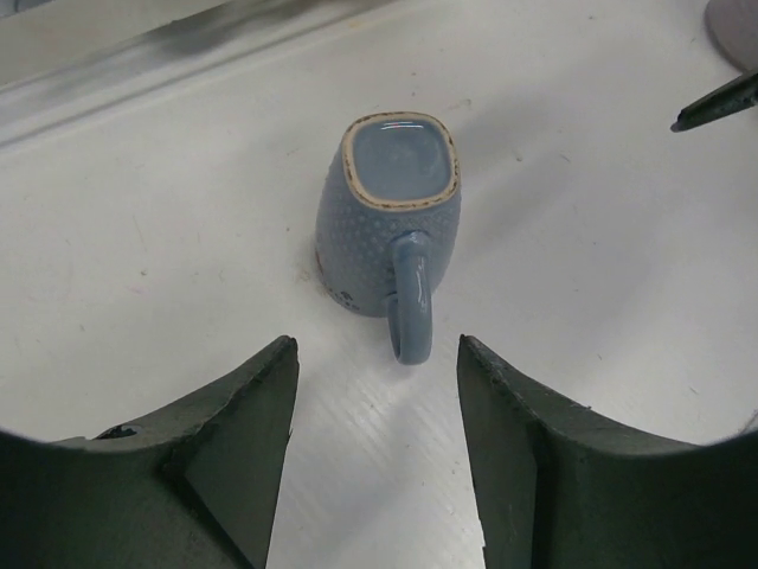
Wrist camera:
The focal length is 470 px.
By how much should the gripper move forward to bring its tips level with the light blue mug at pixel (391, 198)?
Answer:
5.0 cm.
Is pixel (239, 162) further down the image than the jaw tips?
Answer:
No.
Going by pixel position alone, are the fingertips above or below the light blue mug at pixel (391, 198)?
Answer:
Below.
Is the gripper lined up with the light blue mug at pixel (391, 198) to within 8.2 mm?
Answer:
No.
